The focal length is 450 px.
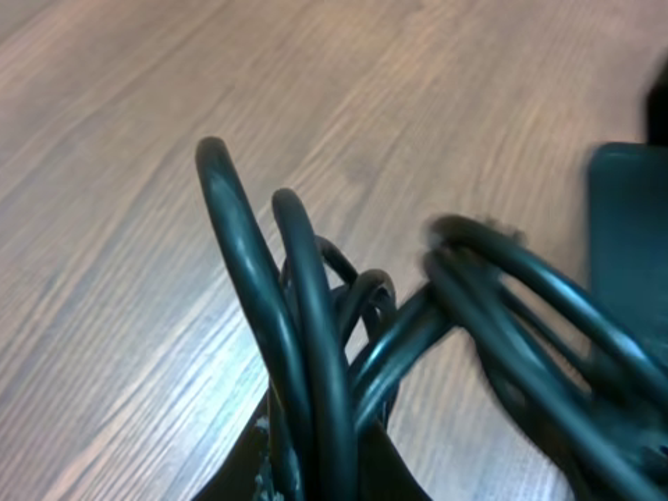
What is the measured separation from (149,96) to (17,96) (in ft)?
0.454

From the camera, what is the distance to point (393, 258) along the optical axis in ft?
1.382

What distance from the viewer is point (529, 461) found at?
1.164ft

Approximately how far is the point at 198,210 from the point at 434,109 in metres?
0.279

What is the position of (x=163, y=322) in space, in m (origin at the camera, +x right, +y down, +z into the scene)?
(-0.145, 0.061, 0.380)

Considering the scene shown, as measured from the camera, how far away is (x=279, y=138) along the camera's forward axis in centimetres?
47.1

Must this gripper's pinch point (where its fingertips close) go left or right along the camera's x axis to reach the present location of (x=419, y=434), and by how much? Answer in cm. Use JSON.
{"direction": "right", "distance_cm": 7.0}

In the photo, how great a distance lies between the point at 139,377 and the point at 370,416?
1.101 ft

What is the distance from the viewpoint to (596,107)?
1.708ft

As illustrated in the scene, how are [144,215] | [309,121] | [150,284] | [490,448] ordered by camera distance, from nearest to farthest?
[490,448] < [150,284] < [144,215] < [309,121]

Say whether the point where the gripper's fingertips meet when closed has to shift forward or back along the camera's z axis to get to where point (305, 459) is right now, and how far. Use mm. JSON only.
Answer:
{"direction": "back", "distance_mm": 25}

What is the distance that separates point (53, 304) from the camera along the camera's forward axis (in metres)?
0.380

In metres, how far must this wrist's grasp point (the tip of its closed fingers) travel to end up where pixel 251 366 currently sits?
0.289

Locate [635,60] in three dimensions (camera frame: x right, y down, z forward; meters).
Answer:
(0.371, -0.234, 0.559)

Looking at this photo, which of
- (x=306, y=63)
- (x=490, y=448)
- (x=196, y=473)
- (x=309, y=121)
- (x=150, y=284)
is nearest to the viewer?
(x=196, y=473)

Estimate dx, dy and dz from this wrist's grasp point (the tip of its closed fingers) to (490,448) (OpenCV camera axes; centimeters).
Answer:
(12.6, 12.2, 26.1)

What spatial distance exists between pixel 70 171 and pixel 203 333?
8.54 inches

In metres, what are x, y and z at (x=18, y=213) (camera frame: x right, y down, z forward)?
(-0.295, -0.035, 0.414)

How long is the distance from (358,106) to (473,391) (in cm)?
31.3

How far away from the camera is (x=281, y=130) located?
0.475 meters

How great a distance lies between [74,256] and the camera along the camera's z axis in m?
0.399

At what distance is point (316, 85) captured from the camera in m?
0.505

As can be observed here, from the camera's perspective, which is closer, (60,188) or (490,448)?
(490,448)

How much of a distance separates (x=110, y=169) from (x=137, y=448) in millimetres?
263

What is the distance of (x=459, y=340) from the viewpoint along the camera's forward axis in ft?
1.290

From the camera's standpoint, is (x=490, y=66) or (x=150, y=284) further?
(x=490, y=66)

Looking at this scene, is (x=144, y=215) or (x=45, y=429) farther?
(x=144, y=215)
